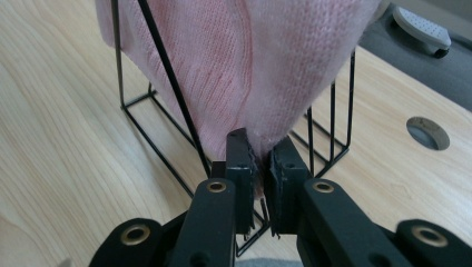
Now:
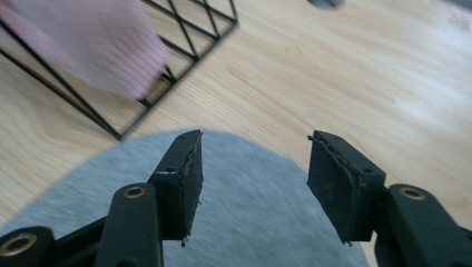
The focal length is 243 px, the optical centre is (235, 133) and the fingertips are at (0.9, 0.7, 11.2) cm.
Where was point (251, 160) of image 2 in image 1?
out of view
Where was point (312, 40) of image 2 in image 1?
[418, 181]
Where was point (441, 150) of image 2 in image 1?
out of view
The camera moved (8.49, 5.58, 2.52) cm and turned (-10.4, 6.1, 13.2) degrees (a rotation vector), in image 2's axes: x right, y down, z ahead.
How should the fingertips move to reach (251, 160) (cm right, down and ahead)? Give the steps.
Same point in image 1: out of view, so can't triangulate
Depth by eye ≈ 17.4 cm
Right of the camera = (x − centre x) × depth ÷ focal length = (251 − 235) × 17.4 ÷ 243 = 1.1 cm
Down from the camera = (y − centre y) × depth ÷ focal length = (160 − 133) × 17.4 ÷ 243 = 1.9 cm
Offset = (right, down, depth) − fingertips = (1.1, 1.9, 17.4) − (0.9, 0.7, 11.2) = (0.2, 1.2, 6.2) cm
If I closed now, would that point be between the fingertips? no
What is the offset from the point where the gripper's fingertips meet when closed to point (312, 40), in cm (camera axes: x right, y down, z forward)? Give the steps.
Same point in image 1: (418, 181)
Lens distortion: small
Without the rotation = (418, 181) rotated by (10.4, -6.1, -13.2) degrees = (381, 98)
Parallax in x = 381 − 312 = 69 px
Pixels from centre = 381 − 235 = 146 px
Depth = (focal length × move right − pixels from centre × move ahead) ÷ parallax = (243 × 8.49 − 146 × 2.52) ÷ 69 = (2063.07 − 367.92) ÷ 69 = 1695.15 ÷ 69 = 24.6 cm
Right of the camera = (x − centre x) × depth ÷ focal length = (312 − 235) × 24.6 ÷ 243 = 7.8 cm
Down from the camera = (y − centre y) × depth ÷ focal length = (40 − 133) × 24.6 ÷ 243 = -9.4 cm
Offset = (right, down, depth) − fingertips = (7.8, -9.4, 24.6) − (0.9, 0.7, 11.2) = (6.9, -10.1, 13.4) cm
If I closed now, would that point be between the fingertips? no
